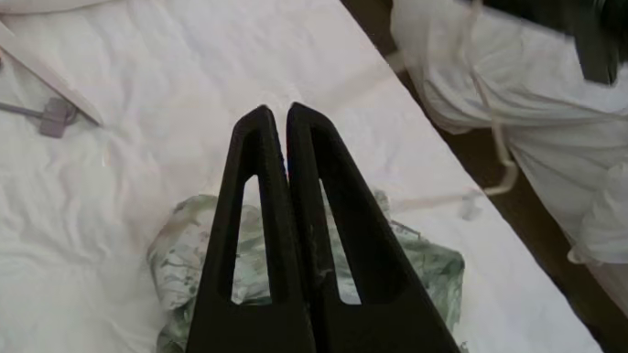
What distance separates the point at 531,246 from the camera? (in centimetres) 167.0 cm.
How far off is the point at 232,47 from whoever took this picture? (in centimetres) 90.6 cm.
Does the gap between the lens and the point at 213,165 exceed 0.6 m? Yes.
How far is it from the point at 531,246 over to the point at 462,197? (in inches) 34.4 in.
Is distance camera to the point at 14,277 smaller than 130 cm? Yes.
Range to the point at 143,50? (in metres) 0.841 m.
